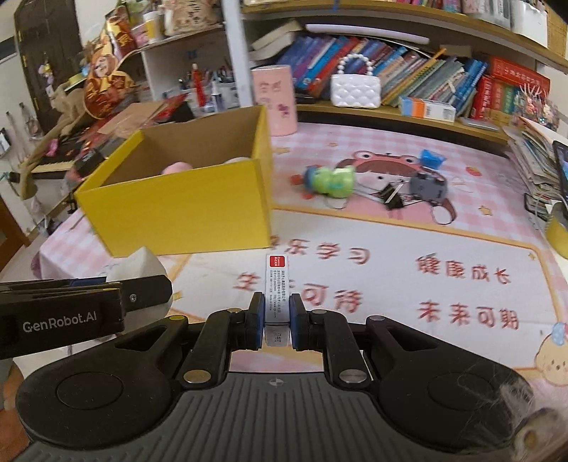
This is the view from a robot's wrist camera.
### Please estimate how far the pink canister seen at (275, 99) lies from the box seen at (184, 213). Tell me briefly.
Straight-line distance, the pink canister seen at (275, 99) to the box seen at (184, 213): 14.8 in.

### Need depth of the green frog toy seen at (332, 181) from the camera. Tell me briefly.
The distance between the lens and the green frog toy seen at (332, 181) is 14.3 in.

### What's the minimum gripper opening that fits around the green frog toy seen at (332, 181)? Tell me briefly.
The estimated width of the green frog toy seen at (332, 181) is 1.6 in.

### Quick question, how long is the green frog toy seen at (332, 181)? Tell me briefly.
The physical length of the green frog toy seen at (332, 181) comes to roughly 2.9 in.

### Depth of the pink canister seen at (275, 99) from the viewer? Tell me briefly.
The pink canister seen at (275, 99) lies at roughly 20.6 in from the camera.

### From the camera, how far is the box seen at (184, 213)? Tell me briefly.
The box seen at (184, 213) is at a depth of 11.1 in.

